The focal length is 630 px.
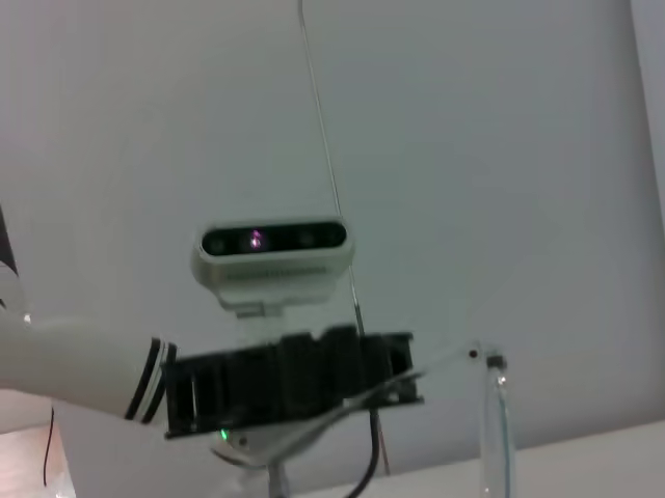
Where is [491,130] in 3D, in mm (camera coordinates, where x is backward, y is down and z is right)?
(-719, -137, 173)

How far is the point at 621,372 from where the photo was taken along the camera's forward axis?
0.771m

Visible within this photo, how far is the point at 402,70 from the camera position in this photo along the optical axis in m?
0.705

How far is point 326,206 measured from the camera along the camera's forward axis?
72.5 centimetres

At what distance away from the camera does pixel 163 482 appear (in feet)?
2.570

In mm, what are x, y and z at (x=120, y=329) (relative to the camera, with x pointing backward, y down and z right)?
(-753, 94, -261)

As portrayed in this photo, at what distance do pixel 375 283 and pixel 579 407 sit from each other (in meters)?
0.296

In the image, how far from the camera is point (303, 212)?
0.725 m

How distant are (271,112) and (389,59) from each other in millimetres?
143

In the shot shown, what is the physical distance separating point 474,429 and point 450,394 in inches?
2.12

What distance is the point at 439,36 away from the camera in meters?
0.700

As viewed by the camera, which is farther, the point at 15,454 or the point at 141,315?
the point at 15,454

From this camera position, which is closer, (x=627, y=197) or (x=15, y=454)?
(x=627, y=197)

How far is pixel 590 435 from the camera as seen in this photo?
0.782 metres

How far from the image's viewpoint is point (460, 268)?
745 millimetres

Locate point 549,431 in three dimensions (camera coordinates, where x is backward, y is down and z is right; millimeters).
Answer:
(-782, 223, 258)

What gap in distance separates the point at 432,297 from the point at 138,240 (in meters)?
0.350

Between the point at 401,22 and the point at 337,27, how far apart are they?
71 mm

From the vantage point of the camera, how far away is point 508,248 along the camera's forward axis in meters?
0.743

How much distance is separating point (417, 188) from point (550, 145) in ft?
0.519
